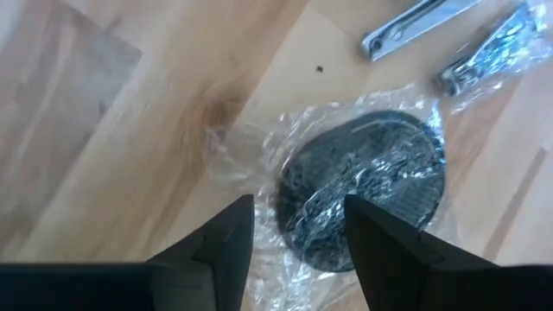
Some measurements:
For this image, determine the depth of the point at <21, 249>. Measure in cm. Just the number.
10.0

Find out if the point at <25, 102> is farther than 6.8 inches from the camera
no

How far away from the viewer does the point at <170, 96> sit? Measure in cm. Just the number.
10.9

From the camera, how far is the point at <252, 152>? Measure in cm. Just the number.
12.1

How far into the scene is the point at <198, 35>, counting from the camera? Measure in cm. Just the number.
10.9

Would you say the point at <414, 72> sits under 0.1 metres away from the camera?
no

